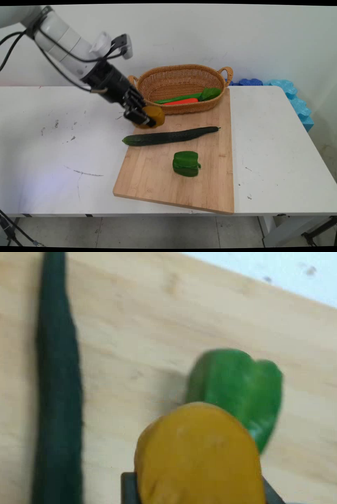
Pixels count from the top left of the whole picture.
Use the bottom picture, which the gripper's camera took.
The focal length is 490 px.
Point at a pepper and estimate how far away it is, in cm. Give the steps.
Position in the image: (242, 392)
Edges: (197, 360), (278, 414)
Apparent span = √((278 − 197)² + (414 − 360)²) = 97 px
True span ≈ 7.0 cm
Depth = focal length × true span ÷ apparent span = 490 × 7.0 ÷ 97 = 35.4 cm
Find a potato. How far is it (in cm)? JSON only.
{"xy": [203, 482], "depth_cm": 16.7}
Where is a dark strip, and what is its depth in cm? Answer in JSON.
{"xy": [57, 408], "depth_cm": 34.8}
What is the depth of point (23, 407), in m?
0.378
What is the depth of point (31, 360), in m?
0.390
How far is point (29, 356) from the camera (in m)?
0.391
